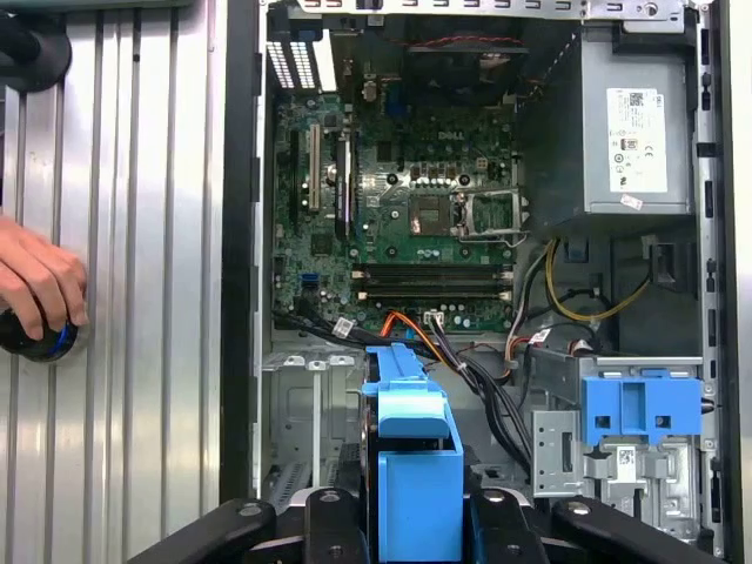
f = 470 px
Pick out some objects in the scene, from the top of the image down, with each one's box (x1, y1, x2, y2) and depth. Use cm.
1. gray power supply: [521, 29, 692, 230], 34.1 cm
2. green motherboard: [274, 94, 521, 333], 47.7 cm
3. blue plastic drive bracket: [363, 344, 464, 563], 11.6 cm
4. blue plastic drive bracket: [582, 368, 701, 445], 32.0 cm

